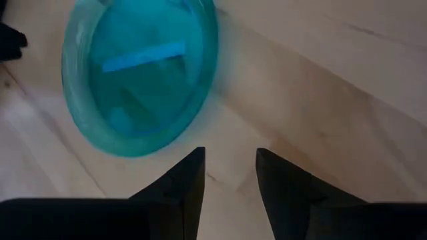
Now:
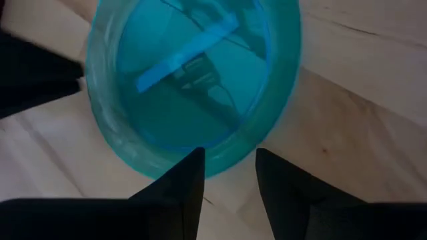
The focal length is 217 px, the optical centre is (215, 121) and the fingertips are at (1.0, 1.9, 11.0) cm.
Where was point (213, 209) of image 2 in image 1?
[215, 184]
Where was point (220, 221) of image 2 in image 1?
[221, 196]
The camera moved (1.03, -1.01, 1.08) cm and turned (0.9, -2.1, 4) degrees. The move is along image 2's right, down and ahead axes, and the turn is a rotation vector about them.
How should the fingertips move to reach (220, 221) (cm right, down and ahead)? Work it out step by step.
In image 1: (221, 196)
Lens distortion: small
Corrected for the turn = (221, 196) rotated by (-0.9, 2.1, -4) degrees = (234, 199)
Shift in y = 199 - 221 = -22 px
Pixels from centre = 199 - 121 = 78 px
Depth = (focal length · move down - pixels from centre · move ahead) / shift = (217 · (-1.01) - 78 · 1.08) / (-22) = (-219.17 - 84.24) / (-22) = -303.41 / (-22) = 13.8 cm
Right of the camera = (x - centre x) · depth / focal length = (220 - 215) · 13.8 / 217 = 0.3 cm
Down from the camera = (y - centre y) · depth / focal length = (221 - 121) · 13.8 / 217 = 6.4 cm
Offset = (right, down, depth) - fingertips = (0.3, 6.4, 13.8) - (1.0, 1.9, 11.0) = (-0.7, 4.5, 2.8) cm
Between the fingers? no
